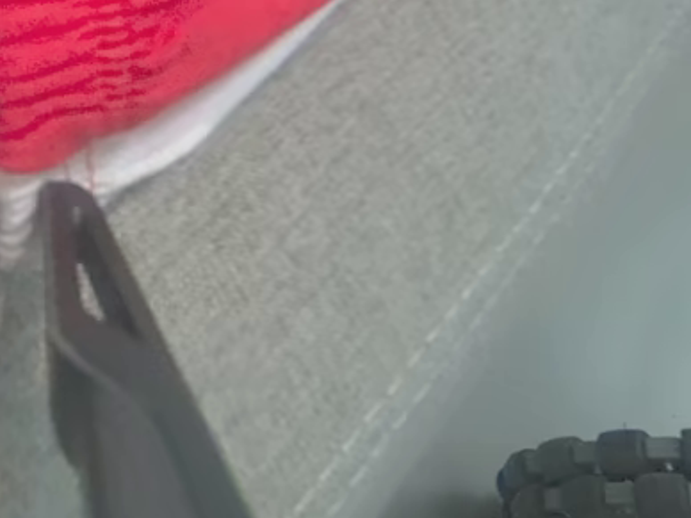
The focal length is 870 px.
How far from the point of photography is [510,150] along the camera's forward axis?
17.4cm

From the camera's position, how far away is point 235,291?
126mm

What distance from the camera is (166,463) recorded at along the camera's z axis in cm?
6.9

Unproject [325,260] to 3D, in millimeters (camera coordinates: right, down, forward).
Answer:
(-3, 0, 138)

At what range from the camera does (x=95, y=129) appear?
4.20 inches

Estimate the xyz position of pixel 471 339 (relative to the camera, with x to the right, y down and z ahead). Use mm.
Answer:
(18, 12, 157)

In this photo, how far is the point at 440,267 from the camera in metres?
0.156

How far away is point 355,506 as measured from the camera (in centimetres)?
13.1

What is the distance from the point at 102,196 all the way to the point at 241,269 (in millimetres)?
24

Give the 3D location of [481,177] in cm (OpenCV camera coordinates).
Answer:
(2.2, -1.4, 16.7)

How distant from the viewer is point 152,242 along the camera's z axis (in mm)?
116

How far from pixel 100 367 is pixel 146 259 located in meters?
0.041

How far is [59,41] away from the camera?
0.329 ft

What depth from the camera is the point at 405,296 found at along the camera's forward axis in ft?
0.488

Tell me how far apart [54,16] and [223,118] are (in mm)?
34
